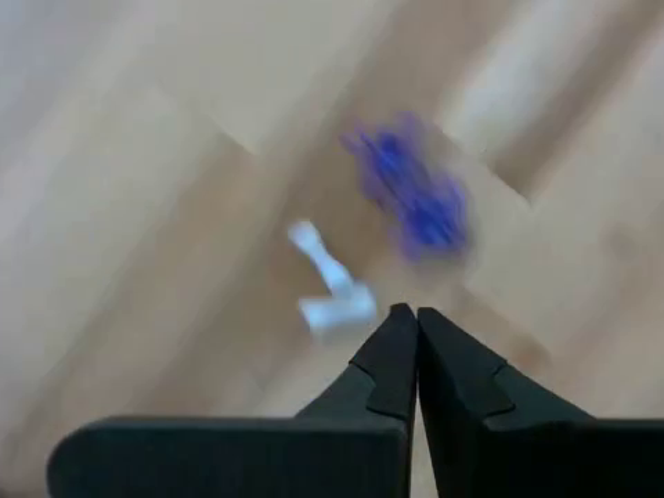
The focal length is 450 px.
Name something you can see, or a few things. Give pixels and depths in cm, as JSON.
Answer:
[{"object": "trinket", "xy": [410, 187], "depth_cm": 15.9}]

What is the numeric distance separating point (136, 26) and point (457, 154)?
0.117 m

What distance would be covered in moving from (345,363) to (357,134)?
0.082 meters

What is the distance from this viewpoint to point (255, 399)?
16.5 cm

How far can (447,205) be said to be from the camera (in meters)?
0.159

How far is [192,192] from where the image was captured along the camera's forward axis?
0.160m

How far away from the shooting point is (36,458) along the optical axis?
16.7 cm

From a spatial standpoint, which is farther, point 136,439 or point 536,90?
point 536,90

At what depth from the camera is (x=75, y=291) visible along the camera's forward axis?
0.163m

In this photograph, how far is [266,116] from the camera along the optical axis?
158 millimetres

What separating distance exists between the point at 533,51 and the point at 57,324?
0.193 metres

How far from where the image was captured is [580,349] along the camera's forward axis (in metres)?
0.162

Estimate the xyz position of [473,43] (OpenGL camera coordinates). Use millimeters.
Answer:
(51, 73, -155)

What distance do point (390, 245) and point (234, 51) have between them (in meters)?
0.085

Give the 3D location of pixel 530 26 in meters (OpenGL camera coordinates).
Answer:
(0.071, 0.080, -0.154)

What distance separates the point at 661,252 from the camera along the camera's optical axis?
15.8 cm

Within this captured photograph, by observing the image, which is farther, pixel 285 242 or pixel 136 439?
pixel 285 242
